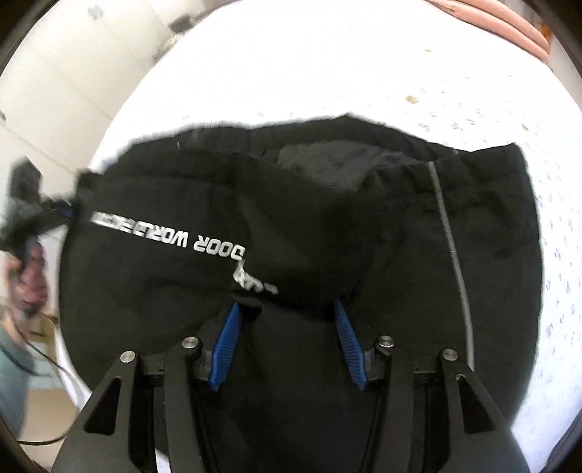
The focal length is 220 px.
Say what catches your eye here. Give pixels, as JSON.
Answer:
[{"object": "black garment", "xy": [327, 226]}]

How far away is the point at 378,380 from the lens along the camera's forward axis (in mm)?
63

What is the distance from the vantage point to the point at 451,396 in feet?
0.14
